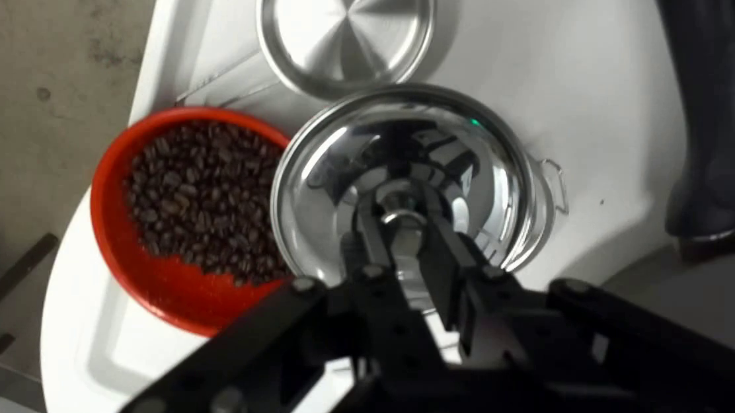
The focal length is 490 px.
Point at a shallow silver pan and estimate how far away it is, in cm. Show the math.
Location: (348, 20)
Edges: (258, 29), (432, 29)
Apparent size = 432 - 258 = 174 px
True size ~ 9.6 cm
Distance from the camera = focal length * true size / apparent size = 490 * 9.6 / 174 = 27.0 cm
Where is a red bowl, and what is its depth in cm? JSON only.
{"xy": [176, 291], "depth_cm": 34.8}
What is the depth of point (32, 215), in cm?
130.9
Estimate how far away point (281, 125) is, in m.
0.315
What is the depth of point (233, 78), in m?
0.307
